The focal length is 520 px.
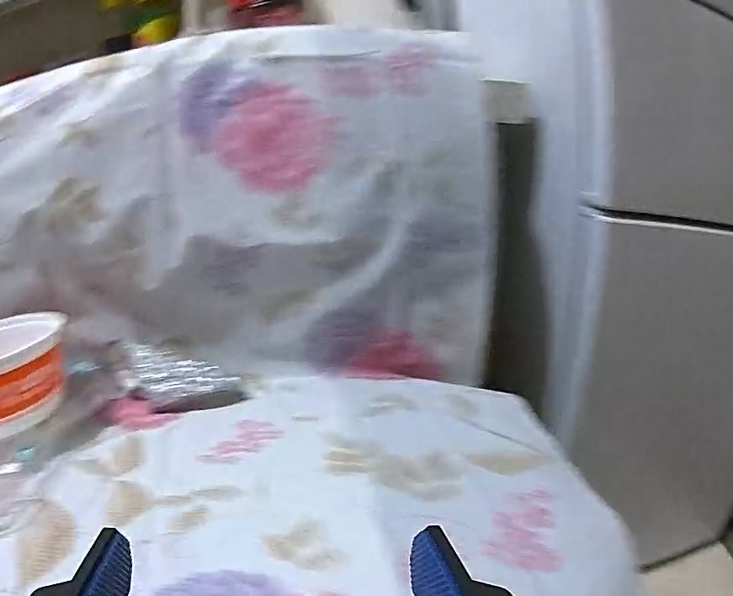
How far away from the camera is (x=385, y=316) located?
516 millimetres

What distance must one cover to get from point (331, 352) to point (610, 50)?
1.421 ft

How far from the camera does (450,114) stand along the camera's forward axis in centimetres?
48.2

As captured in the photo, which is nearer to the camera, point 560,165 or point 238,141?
point 238,141

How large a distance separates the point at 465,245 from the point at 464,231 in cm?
1.3

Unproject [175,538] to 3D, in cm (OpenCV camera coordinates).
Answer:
(-11.6, 14.7, 27.9)

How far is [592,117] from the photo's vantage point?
0.491 metres

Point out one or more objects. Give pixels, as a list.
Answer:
- grey fridge [709,171]

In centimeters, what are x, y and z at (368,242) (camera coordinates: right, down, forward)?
(0.2, -5.2, 49.1)

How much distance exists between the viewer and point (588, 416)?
58.2 centimetres

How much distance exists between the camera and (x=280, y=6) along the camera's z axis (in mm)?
642

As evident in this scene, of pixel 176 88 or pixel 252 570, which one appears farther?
pixel 176 88

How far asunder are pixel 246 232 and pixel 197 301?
3.29 inches

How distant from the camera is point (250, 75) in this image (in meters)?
0.468

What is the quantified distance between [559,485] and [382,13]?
2.181ft

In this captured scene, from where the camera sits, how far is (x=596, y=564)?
0.253 meters

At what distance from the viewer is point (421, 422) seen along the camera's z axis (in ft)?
1.359

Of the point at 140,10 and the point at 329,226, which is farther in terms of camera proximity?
the point at 140,10
